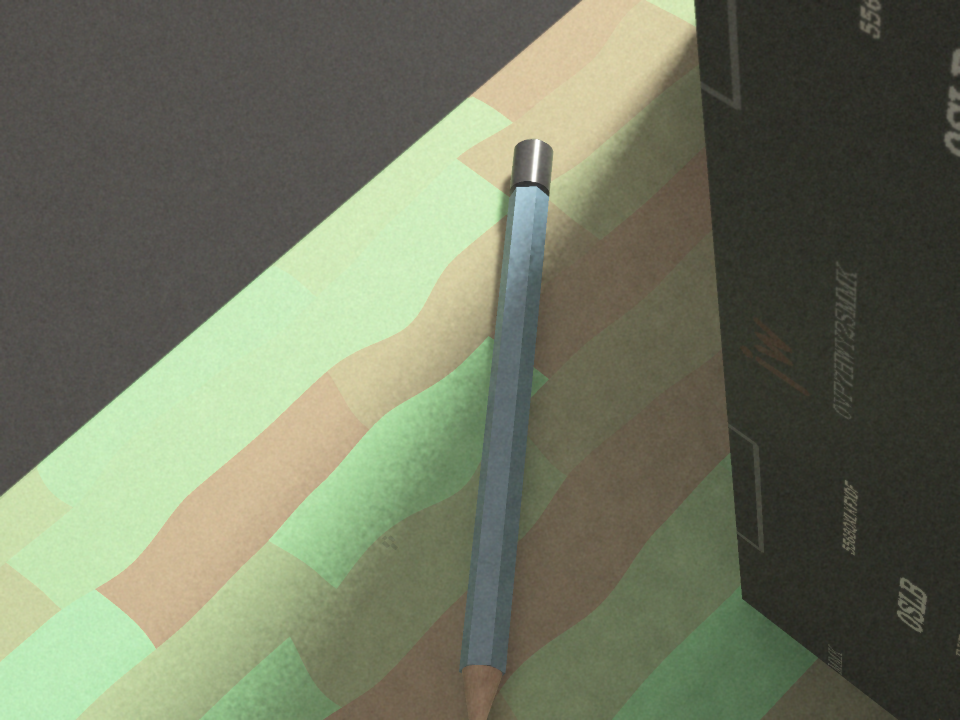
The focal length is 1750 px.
Question: how far away is pixel column 227, row 92 from pixel column 355, row 109
(A) 105 mm (B) 66 mm
Answer: A

Question: how far away is pixel column 665, row 516 from pixel column 882, row 619
(A) 59 mm (B) 41 mm
Answer: A

Question: how far away is pixel column 90, row 97 from pixel column 807, row 540
(A) 1181 mm (B) 247 mm (C) 541 mm (D) 113 mm
Answer: A

Question: Estimate the distance from the camera to pixel column 807, row 540.
(A) 162 mm (B) 252 mm
Answer: B

Question: Report the depth value at pixel column 757, row 179.
(A) 188 mm (B) 279 mm
Answer: A

Question: How much more remote from the camera is pixel column 355, row 109 than pixel column 665, row 516?
(A) 426 mm (B) 1004 mm (C) 654 mm
Answer: B

Question: Between pixel column 227, row 92 and pixel column 882, row 619, what's closest to the camera?
(A) pixel column 227, row 92 (B) pixel column 882, row 619
Answer: B

